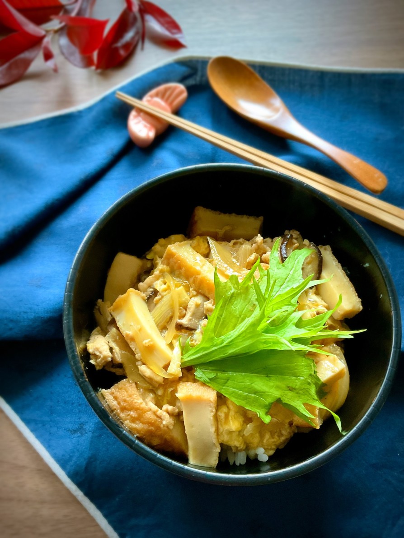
Tell me the width of the pink fish-shaped chopstick rest at (151, 123) in the real world. (Unit: centimeters) Reply in plain English.
About 1.9 centimeters.

What's the actual width across the green leaf garnish at (263, 339)? (Unit: centimeters) Reply in plain English.
Approximately 7.2 centimeters.

Which is nearer to us in this shot, the fried tofu slice at (146, 418) or the spoon handle at (340, 157)? Reply in plain English.
The fried tofu slice is the nearer one.

What's the depth to the shiitake mushroom slice at (299, 243)? (Unit: centimeters) Reply in plain English.
Somewhere near 33.4 centimeters.

I'd like to know the distance between the green leaf garnish at (263, 339) and the wooden spoon at (278, 115). (Unit: centimeters) Reply in plain English.
About 14.1 centimeters.

